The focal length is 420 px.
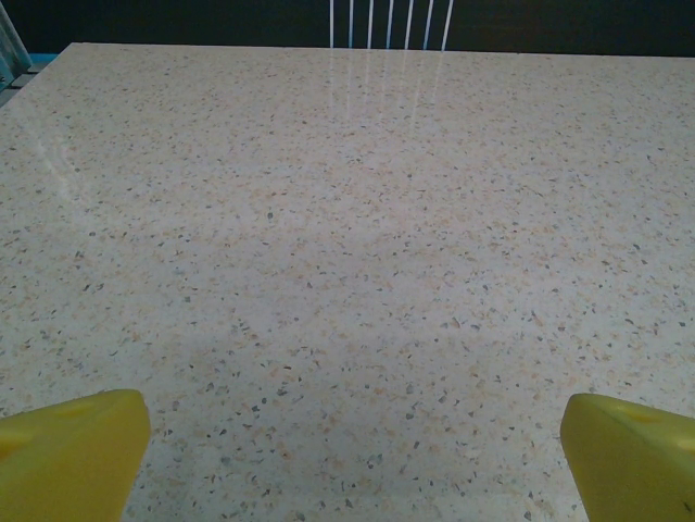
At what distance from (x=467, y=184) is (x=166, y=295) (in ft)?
0.629

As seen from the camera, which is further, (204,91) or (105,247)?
(204,91)

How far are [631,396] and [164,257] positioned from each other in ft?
0.762

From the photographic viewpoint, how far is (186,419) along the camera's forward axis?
16.8 centimetres

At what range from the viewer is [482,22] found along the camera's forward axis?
40.5 centimetres

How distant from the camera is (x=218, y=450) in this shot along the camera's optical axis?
160 millimetres

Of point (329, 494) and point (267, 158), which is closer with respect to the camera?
point (329, 494)

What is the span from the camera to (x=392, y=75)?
1.235 ft

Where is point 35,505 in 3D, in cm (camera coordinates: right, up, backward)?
(-4.5, -3.5, -6.0)

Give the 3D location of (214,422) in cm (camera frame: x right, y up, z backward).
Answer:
(-5.3, -6.5, -16.8)

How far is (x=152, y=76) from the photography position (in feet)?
1.198

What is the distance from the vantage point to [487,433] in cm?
16.7

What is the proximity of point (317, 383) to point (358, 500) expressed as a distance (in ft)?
0.157

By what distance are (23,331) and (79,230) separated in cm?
6.7

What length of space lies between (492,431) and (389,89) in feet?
0.942

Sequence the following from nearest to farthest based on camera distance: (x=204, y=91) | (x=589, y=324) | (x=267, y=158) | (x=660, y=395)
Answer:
(x=660, y=395) → (x=589, y=324) → (x=267, y=158) → (x=204, y=91)

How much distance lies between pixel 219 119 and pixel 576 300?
0.270 m

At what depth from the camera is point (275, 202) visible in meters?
0.257

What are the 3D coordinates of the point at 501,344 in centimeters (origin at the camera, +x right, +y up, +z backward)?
(7.1, -3.9, -19.5)

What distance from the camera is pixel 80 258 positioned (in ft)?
0.733

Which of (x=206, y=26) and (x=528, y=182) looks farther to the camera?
(x=206, y=26)

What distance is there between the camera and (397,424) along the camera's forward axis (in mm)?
169

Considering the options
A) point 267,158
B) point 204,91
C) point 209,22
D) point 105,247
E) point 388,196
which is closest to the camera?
point 105,247
